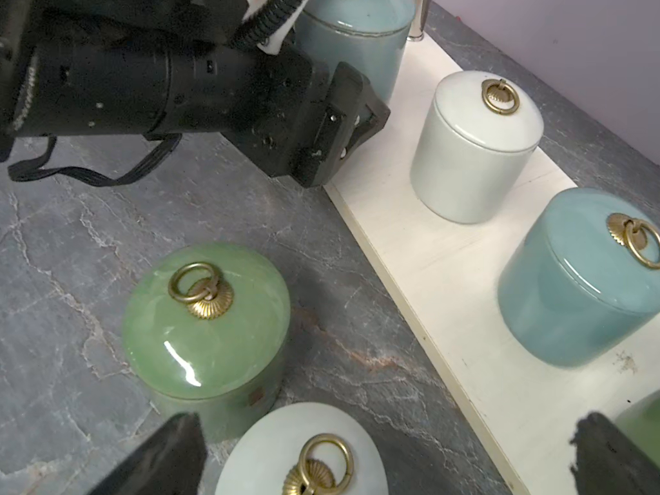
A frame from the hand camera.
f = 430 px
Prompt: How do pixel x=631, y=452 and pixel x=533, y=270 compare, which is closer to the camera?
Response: pixel x=631, y=452

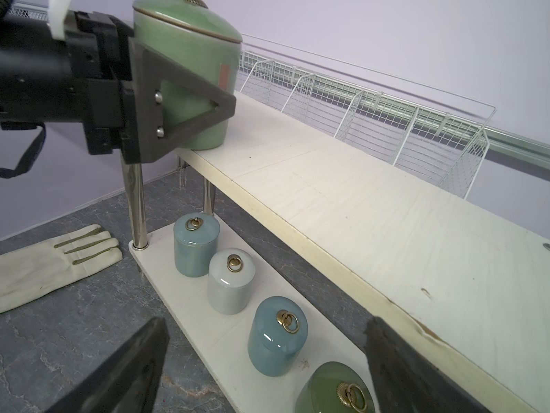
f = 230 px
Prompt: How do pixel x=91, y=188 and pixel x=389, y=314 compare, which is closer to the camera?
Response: pixel x=389, y=314

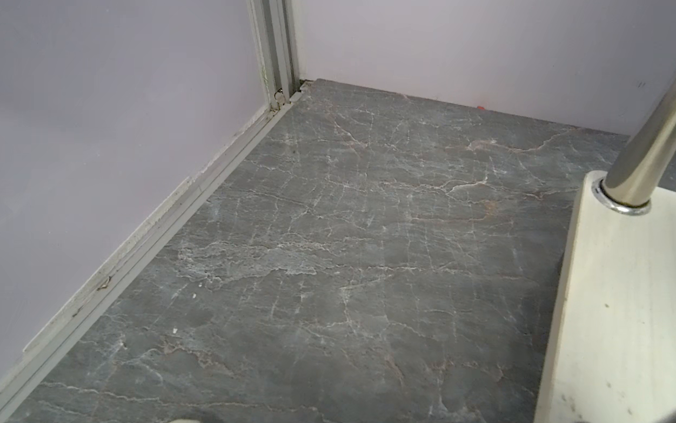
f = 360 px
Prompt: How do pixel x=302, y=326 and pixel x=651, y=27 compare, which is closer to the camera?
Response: pixel x=302, y=326

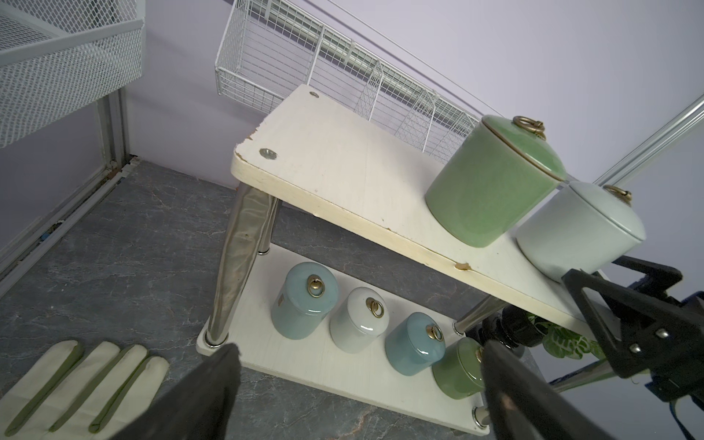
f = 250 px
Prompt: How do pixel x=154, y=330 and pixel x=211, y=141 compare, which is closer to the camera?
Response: pixel x=154, y=330

